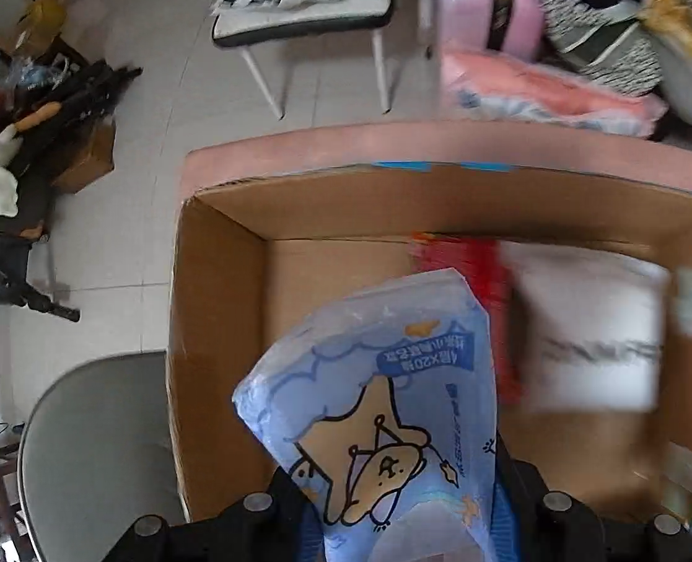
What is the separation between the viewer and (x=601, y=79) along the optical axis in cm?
61.5

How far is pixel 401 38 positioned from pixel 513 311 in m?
1.234

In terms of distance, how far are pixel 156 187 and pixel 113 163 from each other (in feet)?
1.068

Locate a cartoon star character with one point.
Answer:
[394,440]

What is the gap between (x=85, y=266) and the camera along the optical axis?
4.134ft

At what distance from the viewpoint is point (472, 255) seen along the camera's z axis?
0.787 feet

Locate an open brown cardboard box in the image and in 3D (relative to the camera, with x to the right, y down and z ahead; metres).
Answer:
[215, 311], at (-0.084, 0.018, 0.232)

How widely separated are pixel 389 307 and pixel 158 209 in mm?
1336

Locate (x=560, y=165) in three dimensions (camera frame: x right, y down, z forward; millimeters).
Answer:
(168, -100, 262)

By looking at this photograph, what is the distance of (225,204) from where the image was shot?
0.218 m

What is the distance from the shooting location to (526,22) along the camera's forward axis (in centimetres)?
58.7

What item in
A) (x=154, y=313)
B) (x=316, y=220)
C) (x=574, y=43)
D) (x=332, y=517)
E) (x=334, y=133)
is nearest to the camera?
(x=332, y=517)

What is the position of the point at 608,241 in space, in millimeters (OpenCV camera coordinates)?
(196, -36, 239)

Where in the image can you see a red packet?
[463, 261]

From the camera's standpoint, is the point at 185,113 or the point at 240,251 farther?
the point at 185,113

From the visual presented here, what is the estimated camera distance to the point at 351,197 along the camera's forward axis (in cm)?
21.0

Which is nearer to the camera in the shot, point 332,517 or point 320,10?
point 332,517

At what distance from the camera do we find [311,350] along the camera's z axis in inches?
3.42

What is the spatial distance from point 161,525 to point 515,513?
0.077 m

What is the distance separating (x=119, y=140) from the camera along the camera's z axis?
51.59 inches
